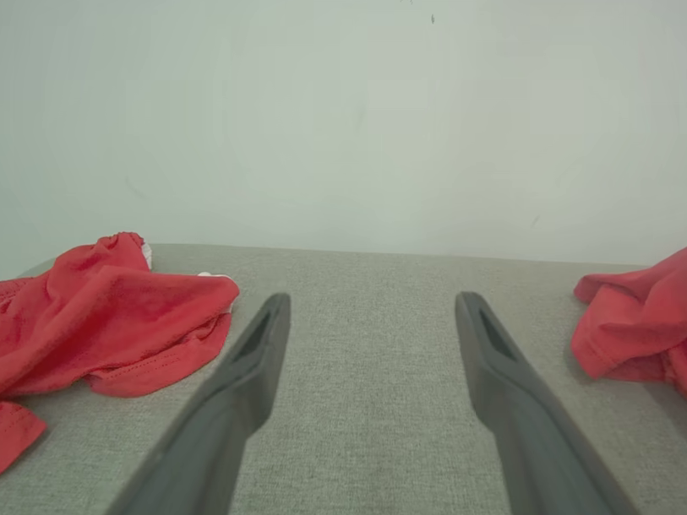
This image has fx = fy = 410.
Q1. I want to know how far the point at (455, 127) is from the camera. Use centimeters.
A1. Roughly 56.2 centimeters.

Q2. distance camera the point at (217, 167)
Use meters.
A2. I'd estimate 0.602 meters.

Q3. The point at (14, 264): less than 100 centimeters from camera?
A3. yes

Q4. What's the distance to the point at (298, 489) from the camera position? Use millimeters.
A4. Approximately 196 millimeters.

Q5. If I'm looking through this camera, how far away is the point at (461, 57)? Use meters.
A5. Roughly 0.528 meters from the viewpoint.

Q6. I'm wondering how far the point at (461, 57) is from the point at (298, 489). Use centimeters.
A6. Looks like 52.4 centimeters.

